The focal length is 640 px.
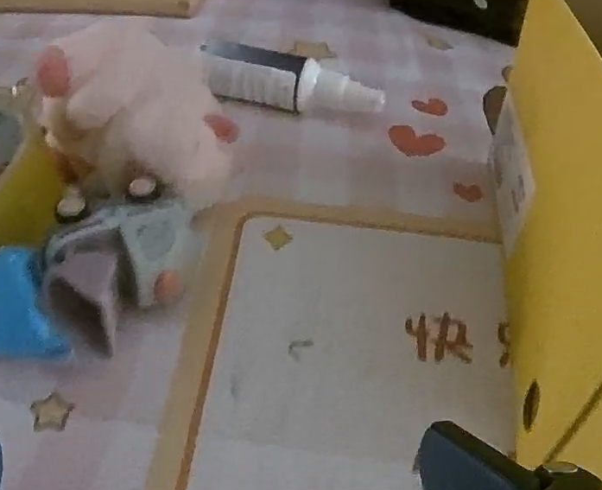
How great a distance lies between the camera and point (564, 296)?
0.205 meters

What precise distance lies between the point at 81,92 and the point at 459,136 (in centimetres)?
22.5

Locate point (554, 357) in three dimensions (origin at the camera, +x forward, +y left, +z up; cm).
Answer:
(20.2, -8.6, -3.6)

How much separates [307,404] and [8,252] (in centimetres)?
12.3

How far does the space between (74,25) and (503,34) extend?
1.144 ft

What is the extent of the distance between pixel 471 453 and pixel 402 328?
15.2 cm

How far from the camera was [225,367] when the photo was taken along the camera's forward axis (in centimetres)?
23.8

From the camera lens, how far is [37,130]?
254 millimetres

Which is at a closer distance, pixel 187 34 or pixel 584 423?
pixel 584 423

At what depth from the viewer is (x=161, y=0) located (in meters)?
0.476

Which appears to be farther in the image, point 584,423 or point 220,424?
point 220,424

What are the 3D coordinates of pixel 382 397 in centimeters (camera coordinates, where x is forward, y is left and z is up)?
(23.5, -3.1, -5.6)

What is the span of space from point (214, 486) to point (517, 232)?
171 millimetres

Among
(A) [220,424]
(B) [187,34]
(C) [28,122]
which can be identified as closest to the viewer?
(A) [220,424]

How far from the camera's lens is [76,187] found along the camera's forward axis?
27.7 cm

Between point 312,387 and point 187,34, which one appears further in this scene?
point 187,34

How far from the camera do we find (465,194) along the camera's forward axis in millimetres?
336

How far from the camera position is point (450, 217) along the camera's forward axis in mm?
320

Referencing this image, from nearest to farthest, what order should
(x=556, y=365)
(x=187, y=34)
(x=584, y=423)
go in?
(x=584, y=423) < (x=556, y=365) < (x=187, y=34)

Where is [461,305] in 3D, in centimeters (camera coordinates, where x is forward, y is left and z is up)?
(27.4, -7.0, -2.6)

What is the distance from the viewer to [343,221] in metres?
0.311

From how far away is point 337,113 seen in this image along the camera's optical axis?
1.271 feet

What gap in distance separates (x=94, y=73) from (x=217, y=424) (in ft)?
0.520
